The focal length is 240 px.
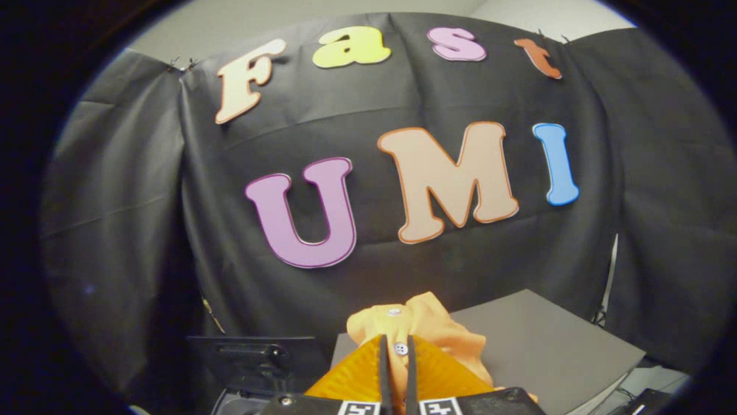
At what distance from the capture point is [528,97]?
0.542 meters

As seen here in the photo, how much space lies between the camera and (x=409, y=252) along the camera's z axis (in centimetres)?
57.1

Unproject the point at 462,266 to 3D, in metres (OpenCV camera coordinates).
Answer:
(0.240, 0.171, 0.565)

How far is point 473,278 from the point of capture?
0.566m

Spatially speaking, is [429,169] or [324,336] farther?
[324,336]

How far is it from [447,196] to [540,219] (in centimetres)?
29.7

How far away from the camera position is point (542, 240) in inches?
21.77

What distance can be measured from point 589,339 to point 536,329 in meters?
0.082

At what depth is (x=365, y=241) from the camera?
22.80 inches

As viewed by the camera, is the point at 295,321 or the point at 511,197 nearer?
the point at 511,197

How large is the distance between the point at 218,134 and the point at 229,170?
0.458 feet

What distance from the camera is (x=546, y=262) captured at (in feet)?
1.823

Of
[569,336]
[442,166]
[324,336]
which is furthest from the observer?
[324,336]

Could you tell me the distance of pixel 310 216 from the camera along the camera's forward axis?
59.8 cm

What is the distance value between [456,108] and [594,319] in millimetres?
1176

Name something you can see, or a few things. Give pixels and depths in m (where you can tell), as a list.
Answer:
- washing machine (240, 405)
- orange garment (432, 331)
- grey table (549, 339): 0.191 m

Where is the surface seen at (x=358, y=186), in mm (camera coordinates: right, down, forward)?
(-23, -57, 567)

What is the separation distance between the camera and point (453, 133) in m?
0.547
